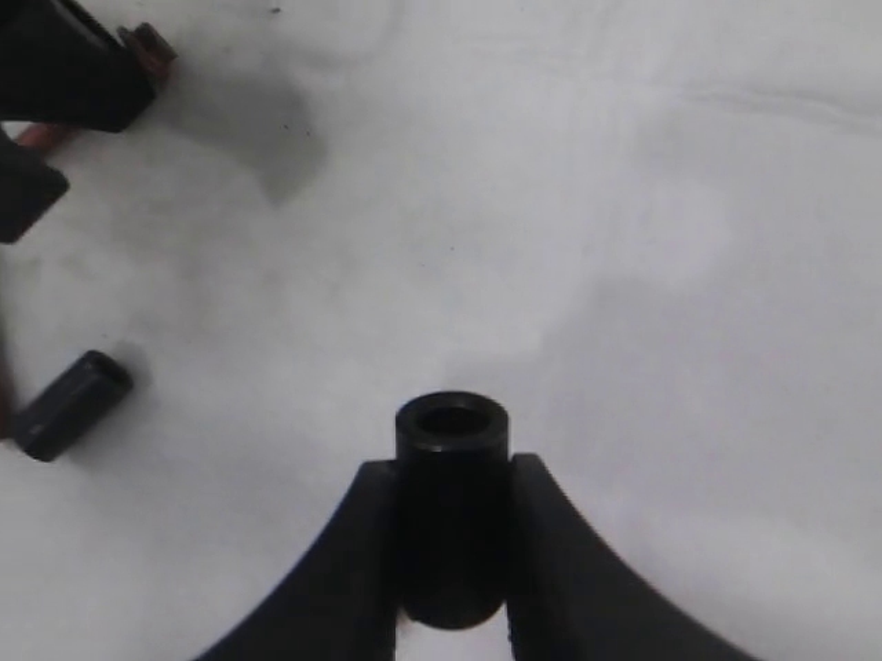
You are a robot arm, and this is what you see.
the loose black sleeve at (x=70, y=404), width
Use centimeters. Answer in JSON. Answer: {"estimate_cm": 1.8}
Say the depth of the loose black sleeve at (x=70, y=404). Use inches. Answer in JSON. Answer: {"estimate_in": 8.3}
